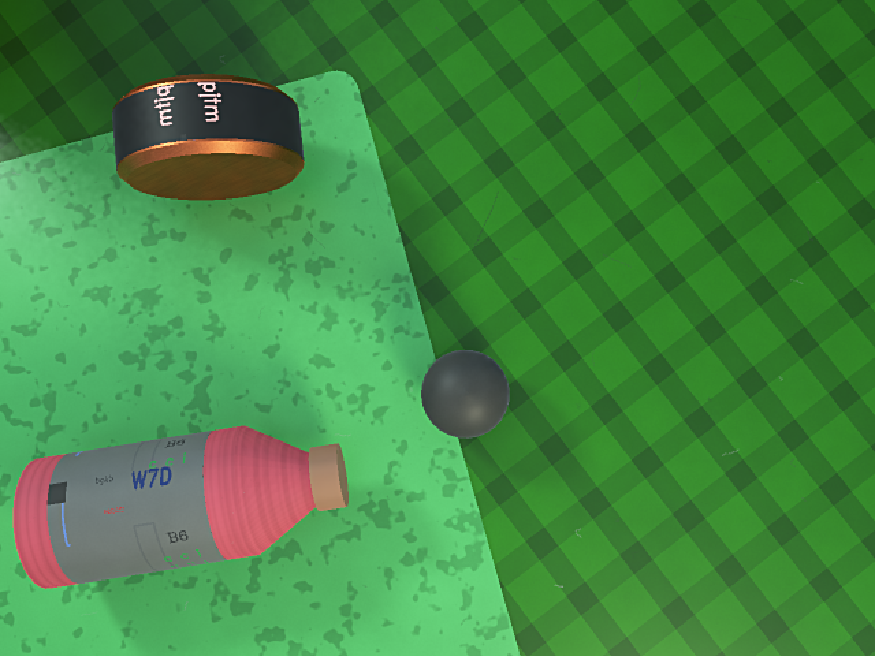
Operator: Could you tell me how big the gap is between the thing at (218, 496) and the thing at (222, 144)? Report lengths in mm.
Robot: ~116 mm.
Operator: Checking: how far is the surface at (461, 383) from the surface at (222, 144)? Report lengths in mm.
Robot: ~149 mm.
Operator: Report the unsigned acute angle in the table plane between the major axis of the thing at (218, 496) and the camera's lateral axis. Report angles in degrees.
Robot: ~9 degrees.
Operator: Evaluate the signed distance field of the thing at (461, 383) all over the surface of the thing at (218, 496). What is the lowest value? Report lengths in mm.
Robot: ~44 mm.
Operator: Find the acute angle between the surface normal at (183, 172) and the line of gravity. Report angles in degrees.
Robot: ~90 degrees.
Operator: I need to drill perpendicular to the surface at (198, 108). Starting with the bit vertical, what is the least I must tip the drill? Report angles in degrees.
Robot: ~9 degrees.
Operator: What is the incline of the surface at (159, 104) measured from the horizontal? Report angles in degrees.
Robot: ~14 degrees.
